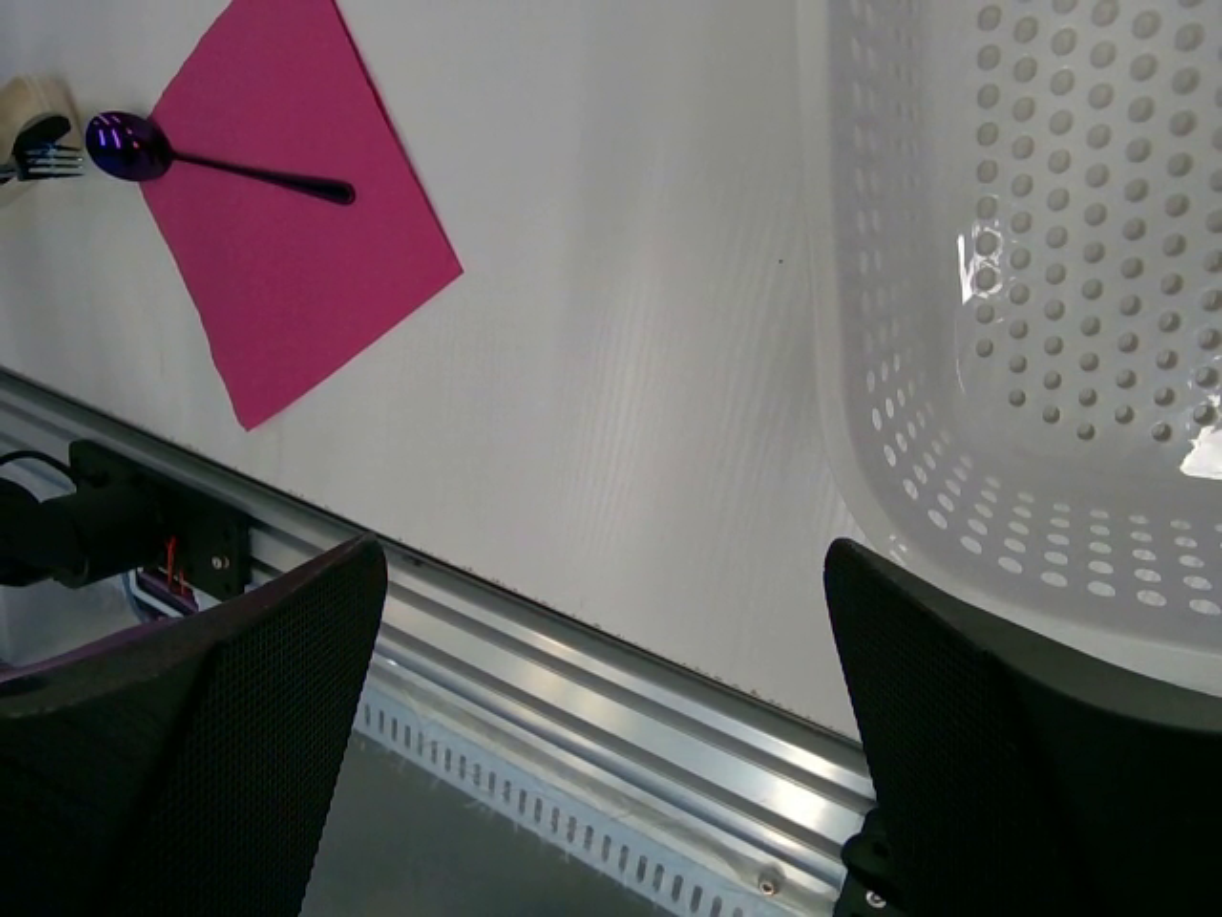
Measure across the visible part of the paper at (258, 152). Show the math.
True size ≈ 20.1 cm
Edges: (203, 38), (355, 355)
Size in pixels = sqrt((355 - 203)^2 + (355 - 38)^2) = 352 px
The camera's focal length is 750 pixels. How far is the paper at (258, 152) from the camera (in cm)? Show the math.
Distance from the camera = focal length * true size / size in pixels = 750 * 20.1 / 352 = 42.8 cm
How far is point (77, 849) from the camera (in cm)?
6.6
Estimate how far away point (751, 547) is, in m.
0.33
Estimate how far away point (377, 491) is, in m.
0.43
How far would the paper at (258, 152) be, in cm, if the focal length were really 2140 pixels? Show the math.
Distance from the camera = focal length * true size / size in pixels = 2140 * 20.1 / 352 = 122.2 cm
